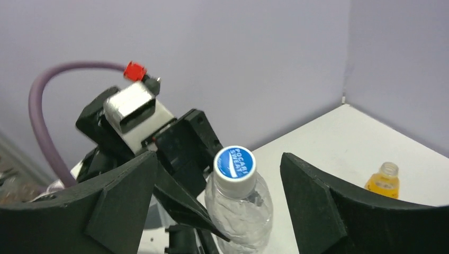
To make space for a caption beside the cap at <234, 161>, away from the yellow bottle at <382, 184>, should the image be padded on the left or right edge?
A: right
B: left
B
A vertical line starts at the photo's centre and slides sideways. To reach a side edge without ever crossing the yellow bottle at <382, 184>, which way should it slide, right or left?
A: left
B: right
A
